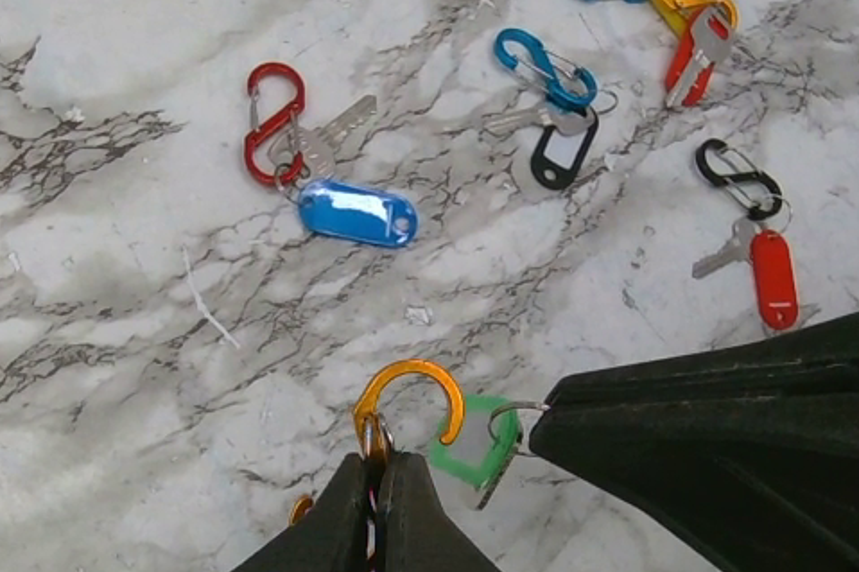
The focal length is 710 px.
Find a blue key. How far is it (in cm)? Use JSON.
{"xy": [357, 216], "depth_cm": 27.8}
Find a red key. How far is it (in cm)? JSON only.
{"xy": [772, 275], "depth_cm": 33.8}
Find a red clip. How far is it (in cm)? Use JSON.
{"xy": [271, 119], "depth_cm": 27.1}
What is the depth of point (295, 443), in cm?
26.1
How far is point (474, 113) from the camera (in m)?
0.306
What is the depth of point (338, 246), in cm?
27.8
